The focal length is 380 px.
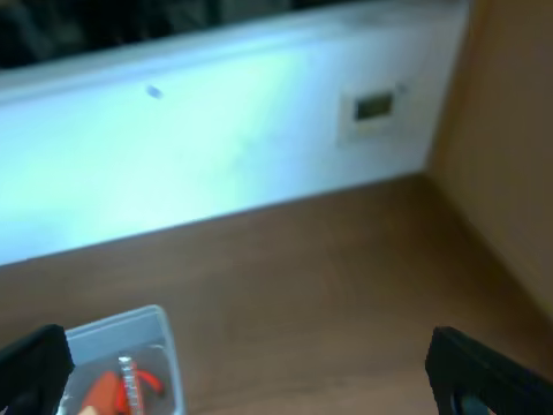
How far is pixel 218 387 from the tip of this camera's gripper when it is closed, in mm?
580

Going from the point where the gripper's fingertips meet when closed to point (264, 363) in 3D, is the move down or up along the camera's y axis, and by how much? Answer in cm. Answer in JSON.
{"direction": "down", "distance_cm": 23.0}

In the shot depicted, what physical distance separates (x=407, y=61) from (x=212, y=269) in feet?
1.787

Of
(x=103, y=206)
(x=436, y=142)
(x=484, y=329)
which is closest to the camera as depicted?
(x=484, y=329)

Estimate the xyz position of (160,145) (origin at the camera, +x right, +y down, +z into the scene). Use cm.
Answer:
(-21.8, -11.6, 68.6)

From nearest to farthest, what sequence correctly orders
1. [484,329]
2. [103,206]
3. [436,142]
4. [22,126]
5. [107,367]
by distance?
[22,126] < [107,367] < [484,329] < [103,206] < [436,142]

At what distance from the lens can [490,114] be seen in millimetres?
708

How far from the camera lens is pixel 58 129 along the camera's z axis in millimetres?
608

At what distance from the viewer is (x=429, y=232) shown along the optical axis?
2.670ft

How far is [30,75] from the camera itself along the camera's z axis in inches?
21.73

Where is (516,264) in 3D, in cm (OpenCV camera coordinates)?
(44.4, 10.6, 73.0)

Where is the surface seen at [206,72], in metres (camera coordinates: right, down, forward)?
(-0.116, -0.225, 0.611)

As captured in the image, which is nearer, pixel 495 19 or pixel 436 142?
pixel 495 19

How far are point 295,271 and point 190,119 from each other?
357mm

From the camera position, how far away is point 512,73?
64.4 cm

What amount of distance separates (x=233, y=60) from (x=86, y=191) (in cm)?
38.6

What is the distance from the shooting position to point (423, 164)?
3.027 ft

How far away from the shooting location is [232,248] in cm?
79.7

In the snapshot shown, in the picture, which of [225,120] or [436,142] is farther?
[436,142]

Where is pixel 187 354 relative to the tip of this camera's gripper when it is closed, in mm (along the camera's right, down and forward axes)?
(-149, 223, 549)

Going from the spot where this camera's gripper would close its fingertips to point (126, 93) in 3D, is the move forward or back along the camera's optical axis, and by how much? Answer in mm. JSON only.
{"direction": "forward", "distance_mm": 503}

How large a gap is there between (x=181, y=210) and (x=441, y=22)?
61.4 centimetres

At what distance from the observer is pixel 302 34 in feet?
2.042

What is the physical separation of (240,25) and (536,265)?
25.73 inches

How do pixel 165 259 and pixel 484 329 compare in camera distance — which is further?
pixel 165 259

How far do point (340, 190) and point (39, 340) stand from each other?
0.853 m

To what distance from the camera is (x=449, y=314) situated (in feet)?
2.257
